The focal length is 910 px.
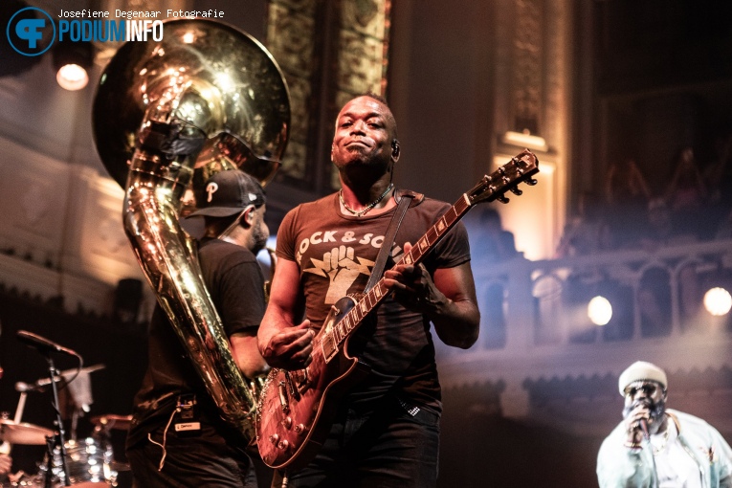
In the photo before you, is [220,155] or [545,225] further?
[545,225]

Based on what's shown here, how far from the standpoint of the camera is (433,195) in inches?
349

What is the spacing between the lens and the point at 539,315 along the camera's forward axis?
27.9 feet

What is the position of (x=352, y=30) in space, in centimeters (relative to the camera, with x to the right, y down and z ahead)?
(-15, -236, 997)

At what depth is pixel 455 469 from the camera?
7742 millimetres

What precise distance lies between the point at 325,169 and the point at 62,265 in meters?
3.28

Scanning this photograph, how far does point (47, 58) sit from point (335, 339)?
566 centimetres

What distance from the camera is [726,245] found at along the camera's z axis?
7.89 m

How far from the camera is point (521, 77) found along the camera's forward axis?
9.63 m

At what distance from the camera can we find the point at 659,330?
781cm

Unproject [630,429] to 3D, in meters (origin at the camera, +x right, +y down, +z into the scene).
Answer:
(1.46, 1.02, 5.00)

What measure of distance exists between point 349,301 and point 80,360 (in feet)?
8.90

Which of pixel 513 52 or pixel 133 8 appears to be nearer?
pixel 133 8

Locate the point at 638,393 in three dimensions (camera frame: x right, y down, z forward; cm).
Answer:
(156, 86, 519)

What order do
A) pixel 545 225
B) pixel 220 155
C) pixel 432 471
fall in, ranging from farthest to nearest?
pixel 545 225
pixel 220 155
pixel 432 471

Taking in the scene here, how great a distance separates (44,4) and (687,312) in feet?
19.3

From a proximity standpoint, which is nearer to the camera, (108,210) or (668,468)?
(668,468)

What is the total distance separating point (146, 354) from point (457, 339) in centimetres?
523

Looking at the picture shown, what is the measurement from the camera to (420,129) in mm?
9133

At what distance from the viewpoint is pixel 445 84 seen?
9.29 metres

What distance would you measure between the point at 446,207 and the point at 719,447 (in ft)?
10.9

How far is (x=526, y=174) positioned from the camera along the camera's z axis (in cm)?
232

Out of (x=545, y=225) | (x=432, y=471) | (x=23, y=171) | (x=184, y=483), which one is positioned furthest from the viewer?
(x=545, y=225)
